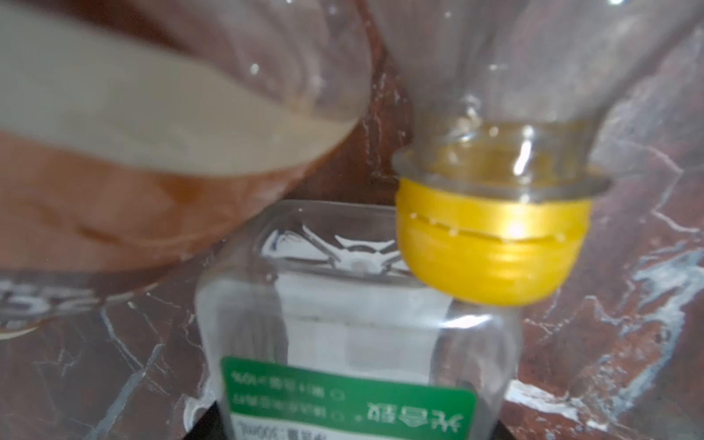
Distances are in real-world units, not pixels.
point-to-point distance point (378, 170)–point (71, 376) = 20 centimetres
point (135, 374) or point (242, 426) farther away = point (135, 374)
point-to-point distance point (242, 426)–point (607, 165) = 10 centimetres
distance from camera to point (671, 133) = 7 centimetres
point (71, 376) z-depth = 16 centimetres
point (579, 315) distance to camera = 9 centimetres
